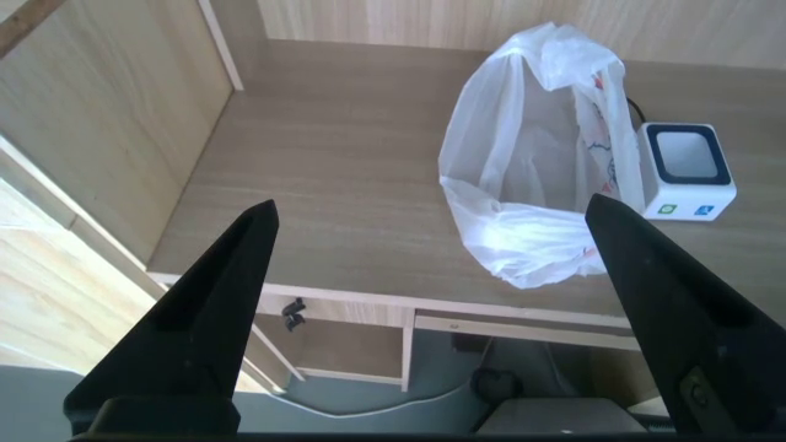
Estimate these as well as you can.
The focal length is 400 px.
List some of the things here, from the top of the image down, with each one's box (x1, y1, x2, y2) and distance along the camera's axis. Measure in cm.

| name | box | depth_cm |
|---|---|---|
| white plastic bag | [438, 23, 644, 289] | 55.4 |
| white square device | [637, 123, 737, 221] | 48.4 |
| small black clip | [281, 298, 306, 332] | 49.9 |

